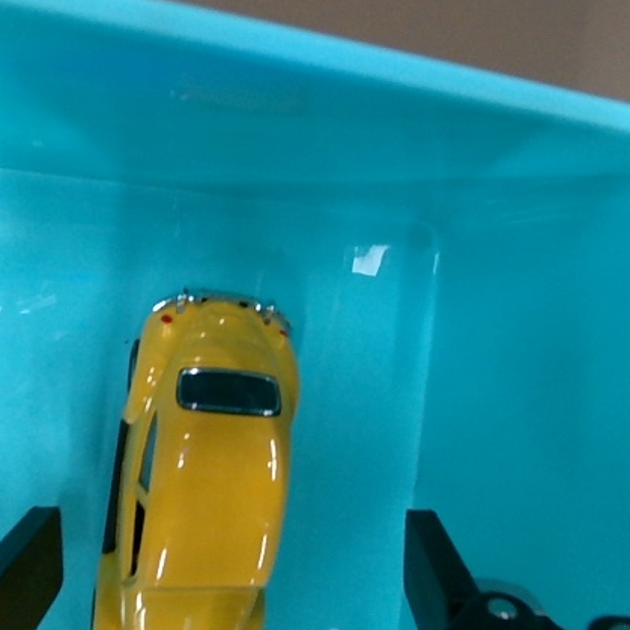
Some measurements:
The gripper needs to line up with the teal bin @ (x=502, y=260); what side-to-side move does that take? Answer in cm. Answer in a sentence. The arm's lateral step to align the jaws with the teal bin @ (x=502, y=260) is 7.5 cm to the right.
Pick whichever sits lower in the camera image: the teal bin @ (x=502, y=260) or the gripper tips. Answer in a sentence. In the camera image, the gripper tips appear lower than the teal bin @ (x=502, y=260).
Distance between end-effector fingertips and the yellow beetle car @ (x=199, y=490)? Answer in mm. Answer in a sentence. The distance separating the yellow beetle car @ (x=199, y=490) from the fingertips is 33 mm.
